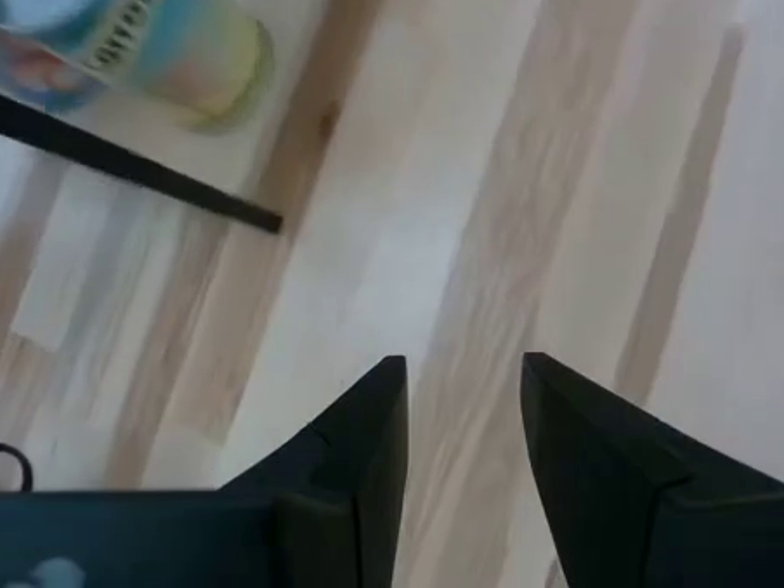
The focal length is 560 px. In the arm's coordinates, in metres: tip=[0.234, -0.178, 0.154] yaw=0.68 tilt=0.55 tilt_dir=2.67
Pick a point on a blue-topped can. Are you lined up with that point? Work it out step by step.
Blue-topped can: pixel (146, 23)
Spot straight below the gripper: (517, 370)
Gap right in the picture ~ -0.121 m
Gap up in the picture ~ 0.125 m
Picture right, in the arm's axes = (cos(yaw), sin(yaw)) = (cos(0.68), sin(0.68)) = (0.778, 0.629)
Picture up, in the arm's axes = (-sin(yaw), cos(yaw)) = (-0.629, 0.778)
Move = gap right * picture right + gap up * picture up = -0.121 * (0.778, 0.629) + 0.125 * (-0.629, 0.778) = (-0.173, 0.021) m
Goal = tip + move = (0.234, -0.178) + (-0.173, 0.021) = (0.061, -0.157) m
Distance to move = sqrt((-0.173)**2 + 0.021**2) = 0.174 m
Lined up (within 0.02 m)? 0.174 >= 0.02, so no
